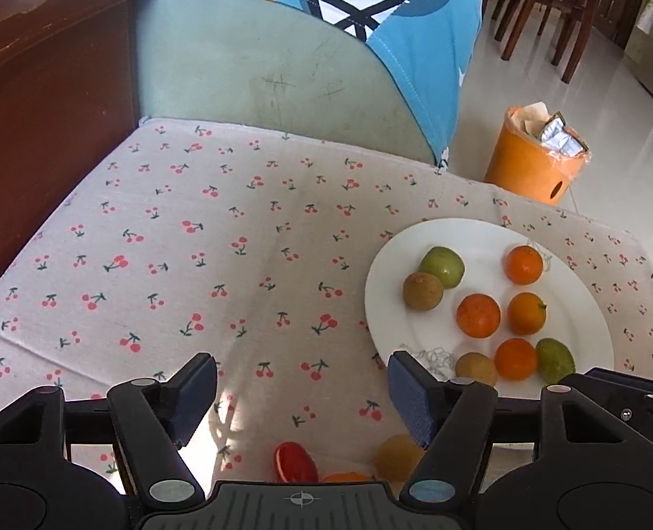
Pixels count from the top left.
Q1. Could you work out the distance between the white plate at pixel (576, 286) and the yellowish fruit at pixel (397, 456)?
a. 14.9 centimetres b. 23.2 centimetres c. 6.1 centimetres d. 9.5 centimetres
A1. b.

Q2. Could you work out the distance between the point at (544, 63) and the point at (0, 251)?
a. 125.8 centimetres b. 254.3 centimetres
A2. b.

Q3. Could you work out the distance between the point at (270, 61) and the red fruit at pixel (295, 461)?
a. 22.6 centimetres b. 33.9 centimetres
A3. b.

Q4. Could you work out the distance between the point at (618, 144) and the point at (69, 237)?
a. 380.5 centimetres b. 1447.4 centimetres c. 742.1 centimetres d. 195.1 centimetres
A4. d.

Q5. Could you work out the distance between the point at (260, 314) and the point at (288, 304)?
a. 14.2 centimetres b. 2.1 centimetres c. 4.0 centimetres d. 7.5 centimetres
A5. b.

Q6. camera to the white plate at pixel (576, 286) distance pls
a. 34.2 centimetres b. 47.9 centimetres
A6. a.

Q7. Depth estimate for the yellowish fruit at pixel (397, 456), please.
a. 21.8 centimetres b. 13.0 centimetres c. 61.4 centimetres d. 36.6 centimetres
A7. a.

